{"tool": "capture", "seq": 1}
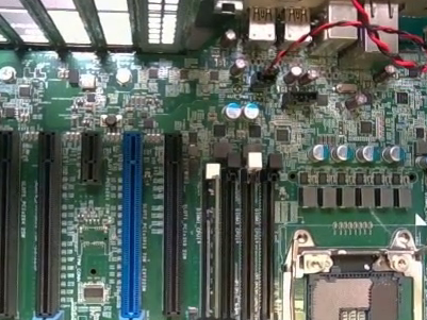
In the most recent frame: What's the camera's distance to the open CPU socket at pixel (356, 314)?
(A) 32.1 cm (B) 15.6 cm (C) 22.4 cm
(C)
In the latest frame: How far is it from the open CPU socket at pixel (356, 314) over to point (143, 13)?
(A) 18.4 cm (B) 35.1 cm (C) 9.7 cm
(A)
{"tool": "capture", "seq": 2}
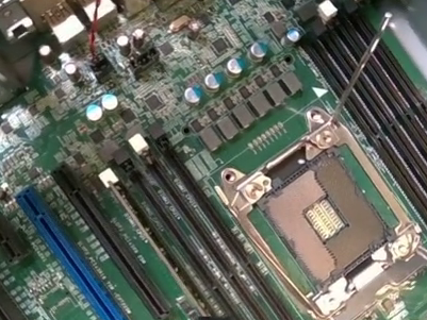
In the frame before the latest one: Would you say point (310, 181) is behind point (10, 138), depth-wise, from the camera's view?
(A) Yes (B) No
(A)
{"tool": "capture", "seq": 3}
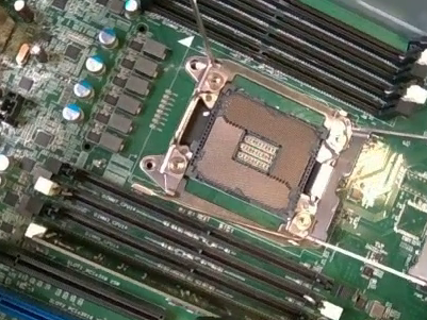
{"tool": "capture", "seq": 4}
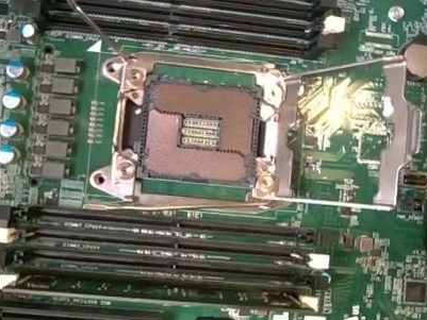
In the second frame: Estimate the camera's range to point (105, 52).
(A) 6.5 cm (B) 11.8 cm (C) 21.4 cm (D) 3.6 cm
(C)
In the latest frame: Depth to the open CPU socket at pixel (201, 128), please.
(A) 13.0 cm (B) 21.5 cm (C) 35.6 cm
(B)
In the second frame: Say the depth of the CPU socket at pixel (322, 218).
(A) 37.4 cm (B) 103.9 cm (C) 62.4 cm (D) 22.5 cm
(D)
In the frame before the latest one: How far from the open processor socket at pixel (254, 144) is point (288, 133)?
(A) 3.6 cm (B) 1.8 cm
(B)
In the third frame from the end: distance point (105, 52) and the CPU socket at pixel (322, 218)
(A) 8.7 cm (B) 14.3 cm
(B)
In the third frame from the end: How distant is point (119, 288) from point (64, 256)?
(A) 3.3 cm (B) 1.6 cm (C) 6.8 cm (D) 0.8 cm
(A)
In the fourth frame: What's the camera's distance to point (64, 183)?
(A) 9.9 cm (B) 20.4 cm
(B)
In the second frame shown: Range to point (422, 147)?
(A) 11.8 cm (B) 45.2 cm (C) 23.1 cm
(C)
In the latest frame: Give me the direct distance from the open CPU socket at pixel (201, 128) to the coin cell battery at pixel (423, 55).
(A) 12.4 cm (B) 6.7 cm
(A)
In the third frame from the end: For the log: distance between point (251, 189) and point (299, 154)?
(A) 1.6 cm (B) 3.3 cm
(B)
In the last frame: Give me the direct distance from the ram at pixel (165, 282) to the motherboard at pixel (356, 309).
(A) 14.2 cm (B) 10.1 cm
(B)
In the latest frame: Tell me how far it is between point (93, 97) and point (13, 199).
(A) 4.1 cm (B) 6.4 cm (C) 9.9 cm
(B)
